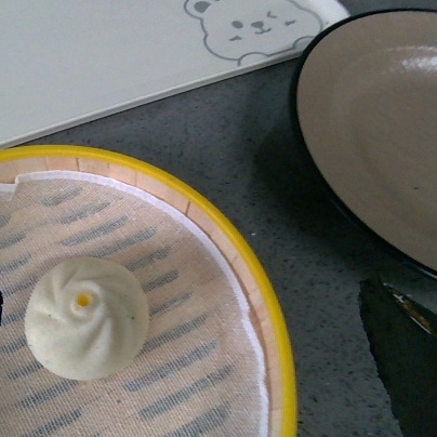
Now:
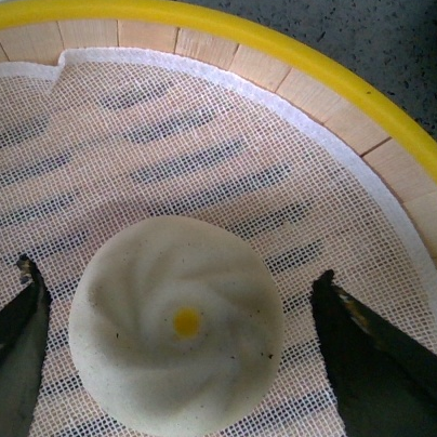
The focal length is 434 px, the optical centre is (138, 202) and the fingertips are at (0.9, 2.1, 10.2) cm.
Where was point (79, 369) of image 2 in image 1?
[32, 347]
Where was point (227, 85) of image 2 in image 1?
[111, 185]
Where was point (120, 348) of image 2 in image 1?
[51, 321]
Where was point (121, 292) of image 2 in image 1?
[51, 292]
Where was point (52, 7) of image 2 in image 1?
[10, 154]
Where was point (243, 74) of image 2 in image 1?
[117, 178]
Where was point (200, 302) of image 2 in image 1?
[90, 290]
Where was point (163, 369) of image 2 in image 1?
[74, 328]
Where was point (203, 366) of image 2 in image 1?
[94, 322]
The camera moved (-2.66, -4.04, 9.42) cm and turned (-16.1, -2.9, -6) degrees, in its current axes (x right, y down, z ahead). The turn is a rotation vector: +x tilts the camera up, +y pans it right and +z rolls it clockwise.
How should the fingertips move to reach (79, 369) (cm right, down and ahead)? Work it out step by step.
In image 1: (32, 347)
Lens distortion: small
With the camera's turn undone = (32, 347) rotated by (16.1, 2.9, 6) degrees = (52, 209)
Shift in y = 209 − 369 = -160 px
Pixels from centre = 209 − 202 = 7 px
Depth = (focal length × move down − pixels from centre × move ahead) / shift = (434 × (-4.04) − 7 × 9.42) / (-160) = (-1753.36 − 65.94) / (-160) = -1819.3 / (-160) = 11.4 cm
Right of the camera = (x − centre x) × depth / focal length = (79 − 138) × 11.4 / 434 = -1.5 cm
Down from the camera = (y − centre y) × depth / focal length = (369 − 202) × 11.4 / 434 = 4.4 cm
Offset = (right, down, depth) − fingertips = (-1.5, 4.4, 11.4) − (0.9, 2.1, 10.2) = (-2.4, 2.3, 1.2) cm
Would closing now pinch that exact spot? no
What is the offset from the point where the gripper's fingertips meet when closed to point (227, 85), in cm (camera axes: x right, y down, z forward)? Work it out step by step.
In image 1: (111, 185)
Lens distortion: small
With the camera's turn undone = (111, 185) rotated by (16.1, 2.9, 6) degrees = (141, 57)
Shift in x = 141 − 227 = -86 px
Pixels from centre = 141 − 138 = 3 px
Depth = (focal length × move right − pixels from centre × move ahead) / shift = (434 × (-2.66) − 3 × 9.42) / (-86) = (-1154.44 − 28.26) / (-86) = -1182.7 / (-86) = 13.8 cm
Right of the camera = (x − centre x) × depth / focal length = (227 − 138) × 13.8 / 434 = 2.8 cm
Down from the camera = (y − centre y) × depth / focal length = (85 − 202) × 13.8 / 434 = -3.7 cm
Offset = (right, down, depth) − fingertips = (2.8, -3.7, 13.8) − (0.9, 2.1, 10.2) = (1.9, -5.8, 3.6) cm
Would closing now pinch that exact spot? no
